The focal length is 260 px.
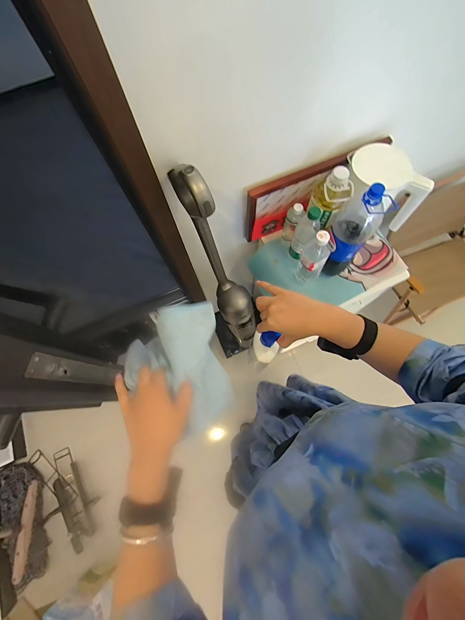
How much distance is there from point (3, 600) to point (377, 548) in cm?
189.8

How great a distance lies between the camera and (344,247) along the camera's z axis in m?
0.684

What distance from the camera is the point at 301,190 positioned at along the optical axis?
0.772 m

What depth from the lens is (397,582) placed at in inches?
6.09

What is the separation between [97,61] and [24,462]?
1.741m

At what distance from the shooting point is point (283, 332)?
0.419 metres

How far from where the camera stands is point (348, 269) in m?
0.848

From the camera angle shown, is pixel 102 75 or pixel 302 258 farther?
pixel 302 258

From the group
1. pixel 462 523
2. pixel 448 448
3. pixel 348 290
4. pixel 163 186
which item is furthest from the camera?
pixel 348 290

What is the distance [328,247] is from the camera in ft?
2.307

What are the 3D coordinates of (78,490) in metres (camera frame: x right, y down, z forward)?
(-0.768, 0.901, 1.317)

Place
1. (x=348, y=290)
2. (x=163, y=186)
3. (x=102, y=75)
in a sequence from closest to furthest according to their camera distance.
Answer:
(x=102, y=75)
(x=163, y=186)
(x=348, y=290)

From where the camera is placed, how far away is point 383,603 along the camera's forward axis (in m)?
0.156

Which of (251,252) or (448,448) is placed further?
(251,252)

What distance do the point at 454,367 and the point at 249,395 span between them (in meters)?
1.220

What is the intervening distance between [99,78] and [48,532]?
1.813 m

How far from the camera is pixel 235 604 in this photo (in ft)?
0.717

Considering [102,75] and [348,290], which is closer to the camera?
[102,75]

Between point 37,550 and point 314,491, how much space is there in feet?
5.524

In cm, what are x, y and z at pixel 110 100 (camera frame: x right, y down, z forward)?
(-18.2, -31.3, 39.3)

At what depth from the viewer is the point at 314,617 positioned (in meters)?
0.179

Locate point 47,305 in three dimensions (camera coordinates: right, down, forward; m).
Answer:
(-0.298, -0.008, 0.425)

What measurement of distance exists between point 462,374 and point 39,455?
1815 mm
